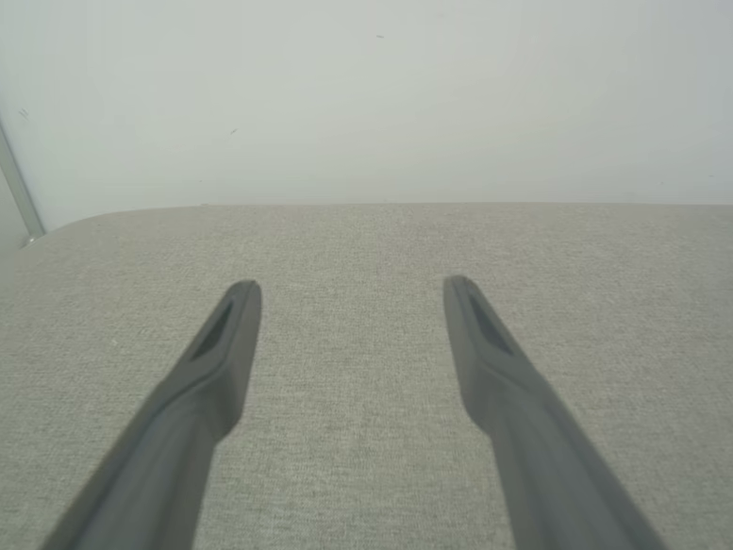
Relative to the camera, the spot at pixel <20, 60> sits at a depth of 627 mm.
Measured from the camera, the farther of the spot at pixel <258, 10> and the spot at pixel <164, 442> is the spot at pixel <258, 10>.
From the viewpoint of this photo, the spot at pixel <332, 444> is 237 mm away.
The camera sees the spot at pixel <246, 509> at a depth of 212 mm.
